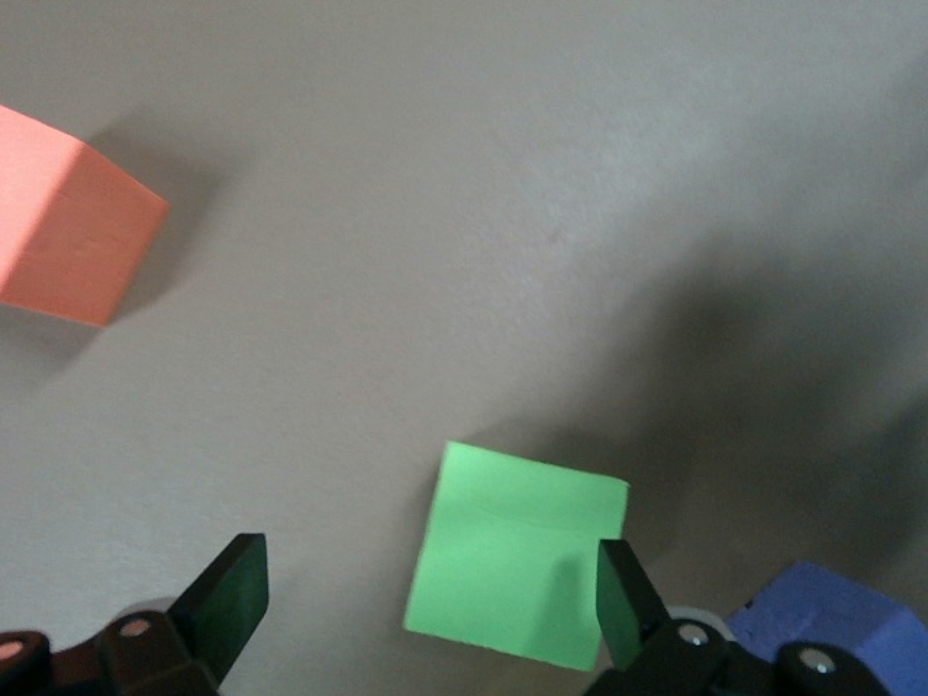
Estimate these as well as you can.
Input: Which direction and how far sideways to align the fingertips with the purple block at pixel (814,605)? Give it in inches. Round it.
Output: Right by 5 in.
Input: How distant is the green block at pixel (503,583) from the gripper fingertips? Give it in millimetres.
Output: 25 mm.
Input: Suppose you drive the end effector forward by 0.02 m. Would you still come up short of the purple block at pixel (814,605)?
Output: Yes.
